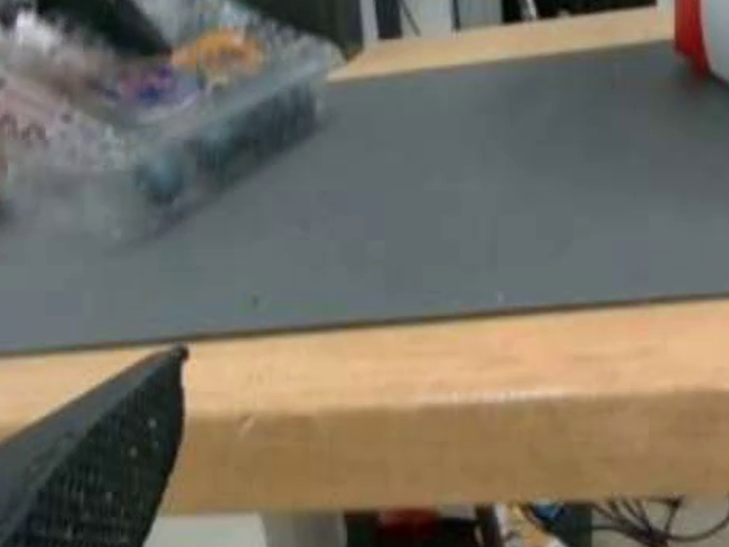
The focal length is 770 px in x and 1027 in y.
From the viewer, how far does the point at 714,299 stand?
172 millimetres

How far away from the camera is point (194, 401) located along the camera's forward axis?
18.7 cm

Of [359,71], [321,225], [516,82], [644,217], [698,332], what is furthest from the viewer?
[359,71]

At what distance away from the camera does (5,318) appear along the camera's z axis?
0.875 ft

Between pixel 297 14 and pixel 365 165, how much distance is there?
37.0 centimetres

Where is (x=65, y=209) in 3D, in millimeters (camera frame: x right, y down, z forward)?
(-122, -19, 345)

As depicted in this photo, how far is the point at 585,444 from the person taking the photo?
0.153 m

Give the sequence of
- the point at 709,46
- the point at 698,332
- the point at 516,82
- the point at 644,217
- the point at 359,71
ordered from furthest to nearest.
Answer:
the point at 359,71 → the point at 516,82 → the point at 709,46 → the point at 644,217 → the point at 698,332

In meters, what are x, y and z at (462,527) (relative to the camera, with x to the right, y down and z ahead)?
(0.174, 0.335, 1.318)

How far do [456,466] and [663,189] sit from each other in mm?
126

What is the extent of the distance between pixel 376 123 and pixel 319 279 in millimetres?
211

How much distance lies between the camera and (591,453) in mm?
153

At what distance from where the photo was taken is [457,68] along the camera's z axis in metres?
0.562

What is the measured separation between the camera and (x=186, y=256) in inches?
11.21

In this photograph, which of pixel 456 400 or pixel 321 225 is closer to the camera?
pixel 456 400

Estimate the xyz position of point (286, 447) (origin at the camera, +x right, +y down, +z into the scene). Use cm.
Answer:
(-1.7, 3.0, 17.6)

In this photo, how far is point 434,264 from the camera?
0.748 feet

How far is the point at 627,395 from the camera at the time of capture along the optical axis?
148 millimetres

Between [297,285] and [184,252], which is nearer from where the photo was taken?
[297,285]

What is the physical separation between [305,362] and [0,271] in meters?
0.178

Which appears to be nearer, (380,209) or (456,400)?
(456,400)

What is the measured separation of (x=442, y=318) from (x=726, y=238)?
0.082m

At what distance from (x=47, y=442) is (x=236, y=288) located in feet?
0.520
